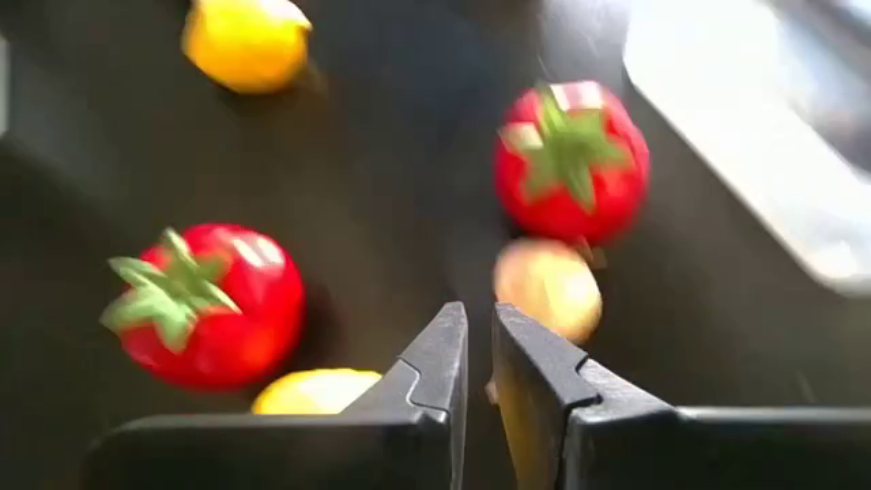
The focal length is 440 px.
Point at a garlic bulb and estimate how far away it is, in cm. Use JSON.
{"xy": [547, 285], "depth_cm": 17.9}
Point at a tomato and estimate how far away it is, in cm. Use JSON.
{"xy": [569, 161], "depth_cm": 17.7}
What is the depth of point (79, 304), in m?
0.234
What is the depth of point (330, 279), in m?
0.229
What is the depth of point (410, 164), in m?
0.254
